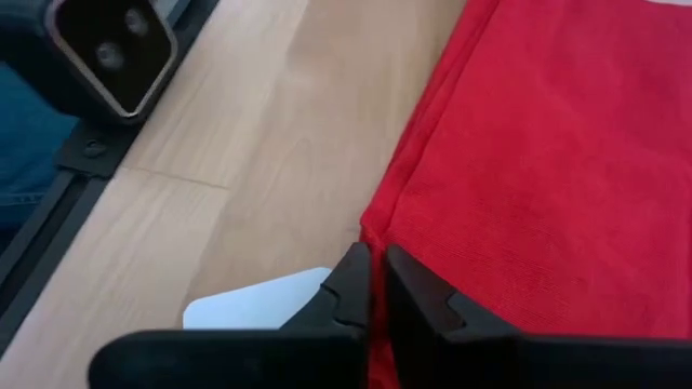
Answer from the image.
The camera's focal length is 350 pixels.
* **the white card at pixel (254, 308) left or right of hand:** left
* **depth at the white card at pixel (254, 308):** 11 centimetres
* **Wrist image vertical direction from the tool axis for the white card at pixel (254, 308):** down
